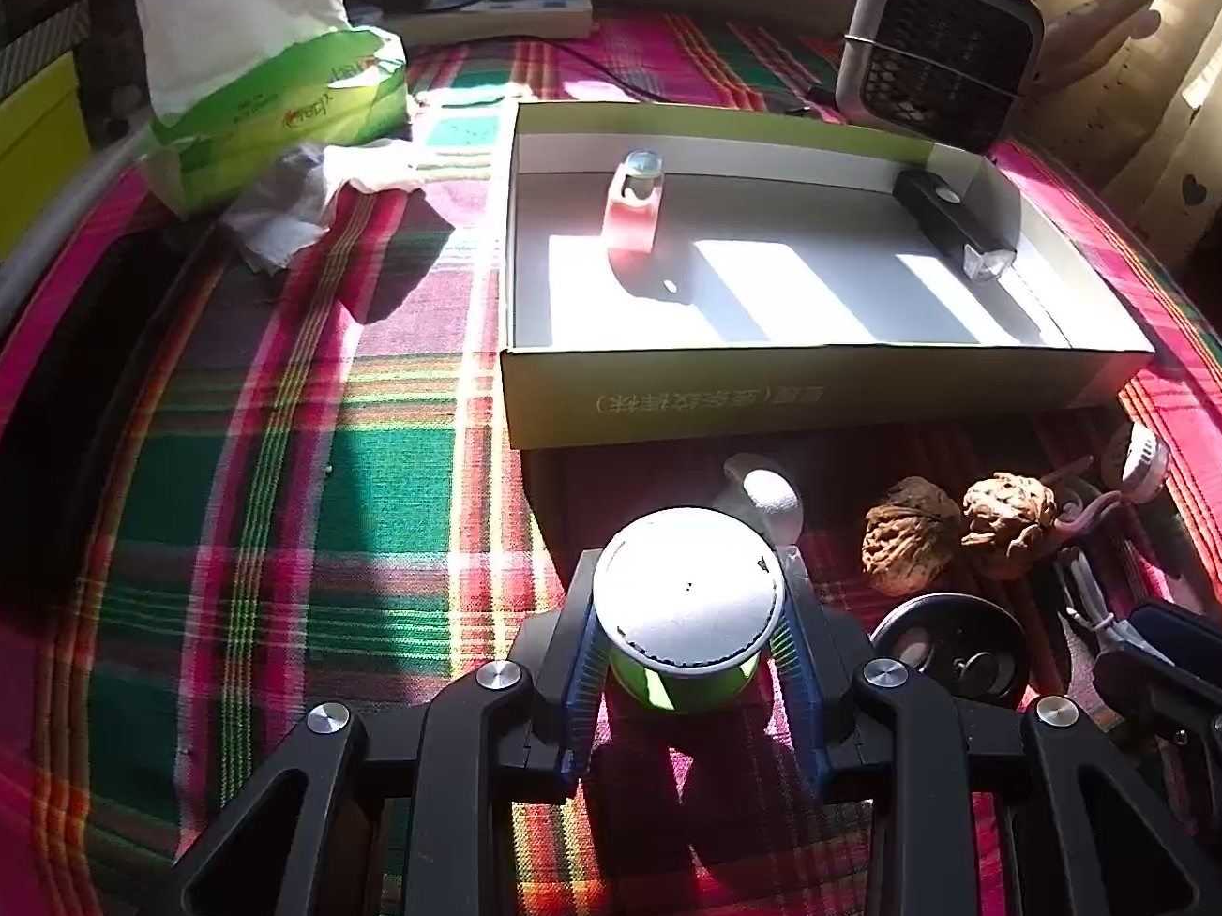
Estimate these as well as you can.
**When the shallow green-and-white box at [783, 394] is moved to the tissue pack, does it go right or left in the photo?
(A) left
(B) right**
(A)

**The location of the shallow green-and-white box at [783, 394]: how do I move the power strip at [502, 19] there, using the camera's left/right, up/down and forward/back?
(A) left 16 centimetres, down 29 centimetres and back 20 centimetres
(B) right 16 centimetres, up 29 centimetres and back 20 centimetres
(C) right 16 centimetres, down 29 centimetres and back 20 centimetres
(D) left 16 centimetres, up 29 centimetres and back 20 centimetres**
(C)

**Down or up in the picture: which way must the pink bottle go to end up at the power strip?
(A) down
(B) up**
(B)

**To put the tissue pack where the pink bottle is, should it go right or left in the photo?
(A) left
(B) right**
(B)

